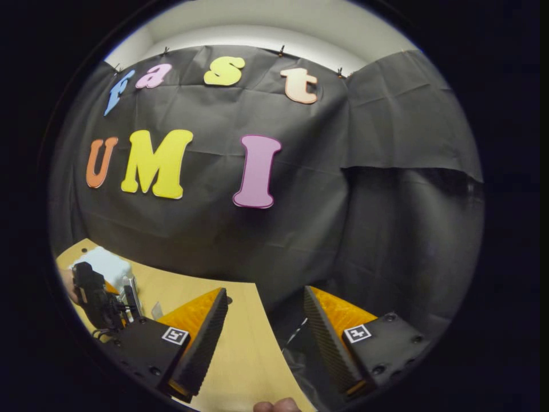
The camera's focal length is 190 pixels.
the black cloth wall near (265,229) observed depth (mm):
781
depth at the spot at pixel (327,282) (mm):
915
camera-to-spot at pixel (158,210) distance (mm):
677
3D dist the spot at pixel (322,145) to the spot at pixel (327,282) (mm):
800
